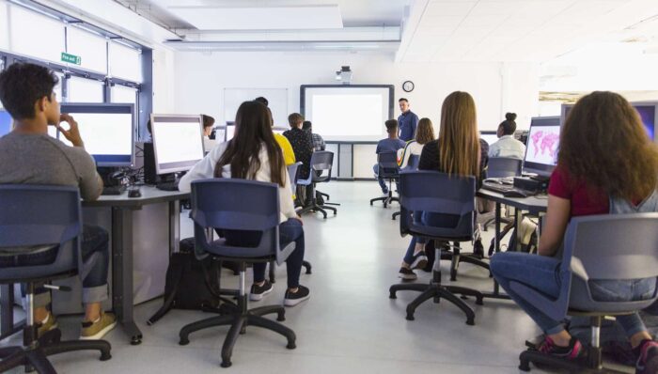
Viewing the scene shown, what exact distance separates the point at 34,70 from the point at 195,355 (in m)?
1.42

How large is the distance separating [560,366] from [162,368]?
5.50ft

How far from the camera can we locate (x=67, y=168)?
198cm

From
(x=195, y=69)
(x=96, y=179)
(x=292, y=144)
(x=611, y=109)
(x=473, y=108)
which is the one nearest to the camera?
(x=611, y=109)

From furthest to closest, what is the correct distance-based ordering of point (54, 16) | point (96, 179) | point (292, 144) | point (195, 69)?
1. point (195, 69)
2. point (54, 16)
3. point (292, 144)
4. point (96, 179)

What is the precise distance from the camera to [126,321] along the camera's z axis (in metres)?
2.50

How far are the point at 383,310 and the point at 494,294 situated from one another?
743 millimetres

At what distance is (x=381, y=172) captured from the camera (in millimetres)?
6711

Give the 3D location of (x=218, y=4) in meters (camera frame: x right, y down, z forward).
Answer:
(-1.64, -2.71, 7.27)

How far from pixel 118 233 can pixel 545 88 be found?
13.8 metres

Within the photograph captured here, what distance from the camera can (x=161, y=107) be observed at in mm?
10391

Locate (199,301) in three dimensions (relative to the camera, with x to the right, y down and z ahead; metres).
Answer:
(-0.74, 0.65, 2.79)

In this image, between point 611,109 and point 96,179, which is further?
point 96,179

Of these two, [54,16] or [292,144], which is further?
[54,16]

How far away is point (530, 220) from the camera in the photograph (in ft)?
11.0

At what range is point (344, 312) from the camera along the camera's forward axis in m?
2.83

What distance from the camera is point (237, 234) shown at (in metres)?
2.35

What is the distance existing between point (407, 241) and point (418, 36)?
4053 mm

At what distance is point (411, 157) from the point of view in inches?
205

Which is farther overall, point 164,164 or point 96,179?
point 164,164

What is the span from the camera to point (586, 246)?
1.67 m

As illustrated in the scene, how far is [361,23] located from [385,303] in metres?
7.59

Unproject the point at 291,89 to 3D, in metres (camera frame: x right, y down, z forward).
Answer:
(-0.80, -2.08, 10.51)
